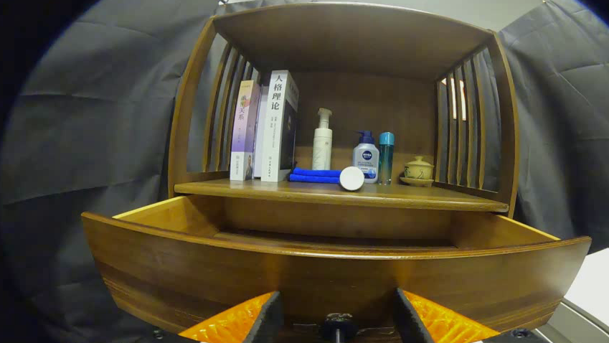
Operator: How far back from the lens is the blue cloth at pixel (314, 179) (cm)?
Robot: 47.4
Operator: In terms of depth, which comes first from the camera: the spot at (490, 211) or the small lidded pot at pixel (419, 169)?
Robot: spot at (490, 211)
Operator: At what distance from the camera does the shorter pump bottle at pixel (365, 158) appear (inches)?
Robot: 20.6
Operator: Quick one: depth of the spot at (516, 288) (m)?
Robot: 0.108
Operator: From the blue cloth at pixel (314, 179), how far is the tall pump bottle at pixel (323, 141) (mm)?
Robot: 120
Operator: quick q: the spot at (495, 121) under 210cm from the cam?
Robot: Yes
